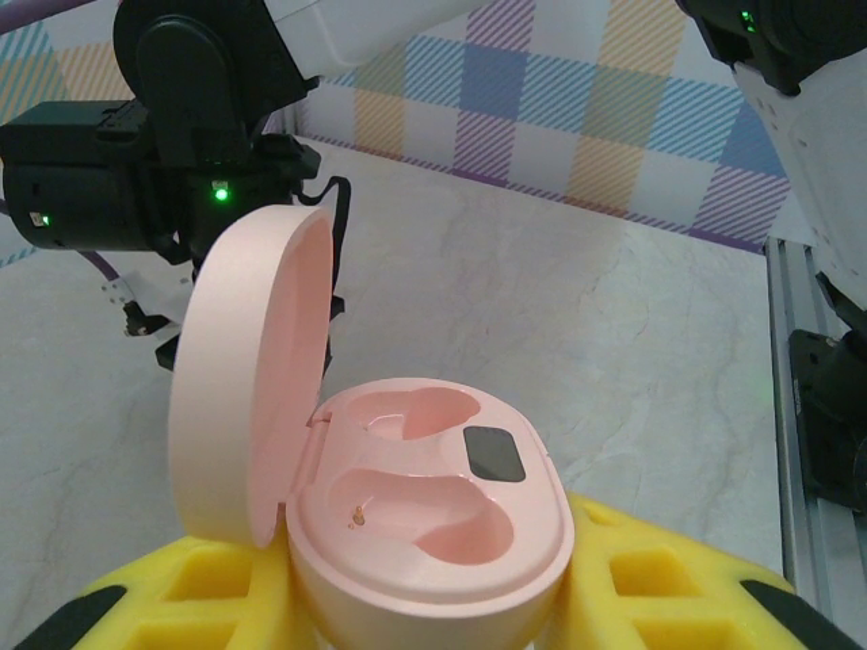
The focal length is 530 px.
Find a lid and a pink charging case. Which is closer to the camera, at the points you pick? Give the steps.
Lid: at (254, 339), depth ≈ 5.4 cm
Pink charging case: at (416, 493), depth ≈ 7.6 cm
Comparison: 5.4 < 7.6
Answer: lid
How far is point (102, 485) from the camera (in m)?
0.343
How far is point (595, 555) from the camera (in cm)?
6.6
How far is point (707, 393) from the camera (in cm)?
44.5
